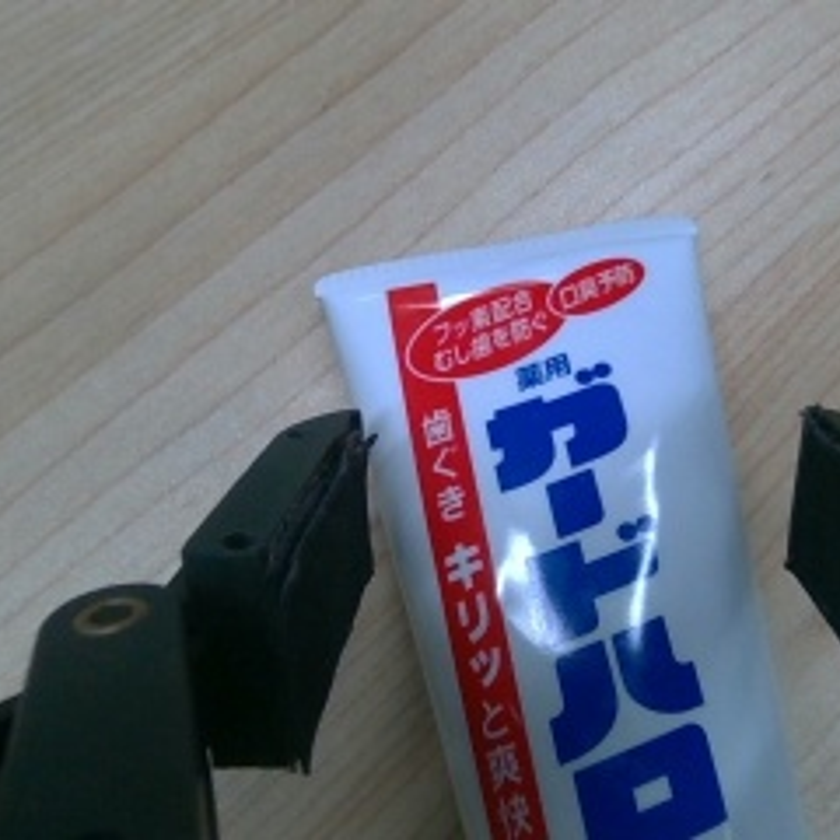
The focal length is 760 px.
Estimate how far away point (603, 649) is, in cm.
10.4
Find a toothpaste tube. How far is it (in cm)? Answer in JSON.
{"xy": [526, 358], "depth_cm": 11.3}
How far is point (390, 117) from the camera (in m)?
0.13
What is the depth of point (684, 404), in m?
0.11
